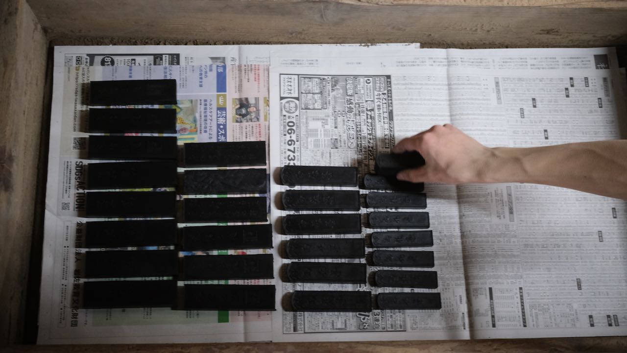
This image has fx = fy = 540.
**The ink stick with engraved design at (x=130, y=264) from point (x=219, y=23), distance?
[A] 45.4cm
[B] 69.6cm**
[A]

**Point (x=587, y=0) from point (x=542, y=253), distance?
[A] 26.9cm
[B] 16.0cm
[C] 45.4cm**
[C]

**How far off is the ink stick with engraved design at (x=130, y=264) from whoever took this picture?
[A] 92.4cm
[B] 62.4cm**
[A]

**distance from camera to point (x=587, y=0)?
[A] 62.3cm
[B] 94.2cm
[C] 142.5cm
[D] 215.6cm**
[B]

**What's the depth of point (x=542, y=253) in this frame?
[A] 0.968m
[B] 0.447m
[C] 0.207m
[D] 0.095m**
[A]

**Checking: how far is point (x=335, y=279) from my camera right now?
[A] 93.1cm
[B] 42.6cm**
[A]

